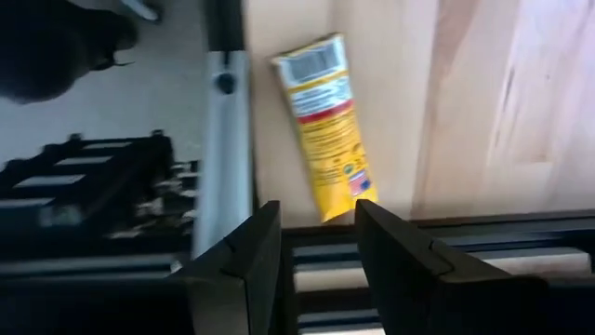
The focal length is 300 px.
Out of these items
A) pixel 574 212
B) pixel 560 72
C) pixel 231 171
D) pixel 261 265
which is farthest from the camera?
pixel 574 212

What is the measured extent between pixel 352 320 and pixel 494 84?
18.2 cm

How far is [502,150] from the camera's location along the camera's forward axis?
0.613 ft

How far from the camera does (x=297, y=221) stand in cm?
19.5

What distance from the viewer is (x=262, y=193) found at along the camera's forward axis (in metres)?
0.19

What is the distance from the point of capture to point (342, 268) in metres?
0.20

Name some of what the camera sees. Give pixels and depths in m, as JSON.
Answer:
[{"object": "yellow packet", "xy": [320, 126], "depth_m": 0.160}]

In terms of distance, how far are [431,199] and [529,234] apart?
6.8 cm

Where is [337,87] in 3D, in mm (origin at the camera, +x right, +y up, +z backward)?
(20, 41, -153)

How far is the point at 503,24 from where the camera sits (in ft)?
0.52

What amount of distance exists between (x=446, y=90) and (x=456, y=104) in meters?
0.01

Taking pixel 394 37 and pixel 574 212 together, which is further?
pixel 574 212

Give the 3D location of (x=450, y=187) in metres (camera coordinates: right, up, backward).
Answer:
(0.098, -0.012, -0.193)

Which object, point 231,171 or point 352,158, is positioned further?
point 352,158

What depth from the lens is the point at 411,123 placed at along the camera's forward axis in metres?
0.17

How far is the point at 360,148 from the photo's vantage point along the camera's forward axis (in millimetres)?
171

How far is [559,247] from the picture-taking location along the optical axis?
0.20 metres

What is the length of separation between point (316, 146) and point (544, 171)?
154 mm
